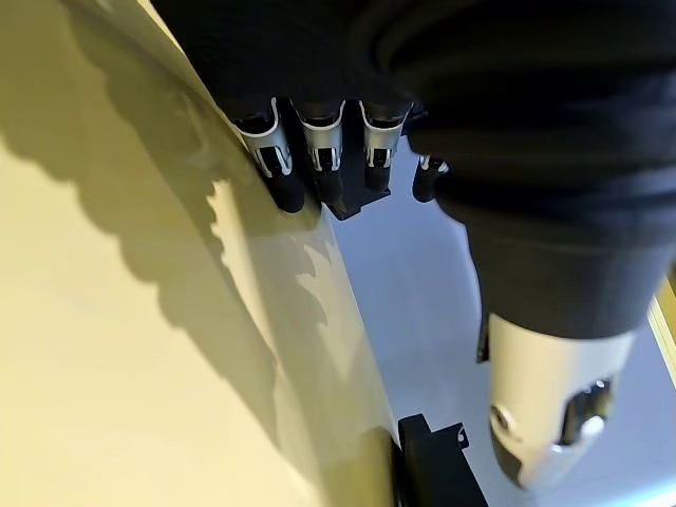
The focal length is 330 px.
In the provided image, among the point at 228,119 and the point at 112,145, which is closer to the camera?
the point at 112,145

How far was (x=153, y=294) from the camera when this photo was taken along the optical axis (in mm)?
62

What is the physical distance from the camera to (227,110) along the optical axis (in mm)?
96

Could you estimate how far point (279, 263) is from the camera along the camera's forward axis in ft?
0.433

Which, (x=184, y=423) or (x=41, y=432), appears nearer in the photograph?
(x=41, y=432)

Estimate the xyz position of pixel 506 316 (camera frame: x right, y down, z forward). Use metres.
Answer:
(0.035, 0.009, 0.072)

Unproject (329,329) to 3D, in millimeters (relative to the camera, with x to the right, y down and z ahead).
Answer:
(-9, 31, 182)

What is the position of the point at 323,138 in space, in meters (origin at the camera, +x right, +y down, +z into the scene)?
(-0.010, -0.060, 0.148)

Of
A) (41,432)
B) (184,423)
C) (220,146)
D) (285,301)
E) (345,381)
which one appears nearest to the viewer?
(41,432)

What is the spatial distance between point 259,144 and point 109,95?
55 mm

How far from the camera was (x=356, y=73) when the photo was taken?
0.071 metres

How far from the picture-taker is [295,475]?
104 millimetres

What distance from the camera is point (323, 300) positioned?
0.189 metres

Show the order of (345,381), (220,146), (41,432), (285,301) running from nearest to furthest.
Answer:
(41,432) → (220,146) → (285,301) → (345,381)

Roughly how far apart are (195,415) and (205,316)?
2.1 cm

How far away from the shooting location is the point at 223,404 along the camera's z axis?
0.076 m

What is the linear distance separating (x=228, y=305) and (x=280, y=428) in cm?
4.5

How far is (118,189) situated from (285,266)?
7.8cm

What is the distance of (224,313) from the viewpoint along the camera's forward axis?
0.273ft

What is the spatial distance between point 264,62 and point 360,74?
22 mm

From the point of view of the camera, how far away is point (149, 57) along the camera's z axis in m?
0.082

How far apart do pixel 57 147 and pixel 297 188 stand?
10.6 centimetres
